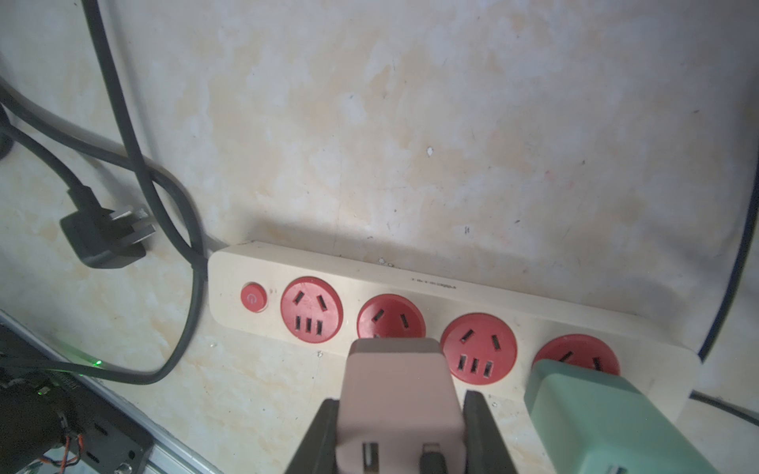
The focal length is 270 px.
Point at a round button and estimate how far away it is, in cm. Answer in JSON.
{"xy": [253, 297], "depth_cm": 15.2}
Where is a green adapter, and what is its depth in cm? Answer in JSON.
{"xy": [595, 413], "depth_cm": 9.9}
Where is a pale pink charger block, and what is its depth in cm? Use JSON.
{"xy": [396, 382], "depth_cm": 8.8}
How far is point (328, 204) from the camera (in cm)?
16.2
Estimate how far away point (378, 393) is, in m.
0.085
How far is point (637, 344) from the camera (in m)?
0.120
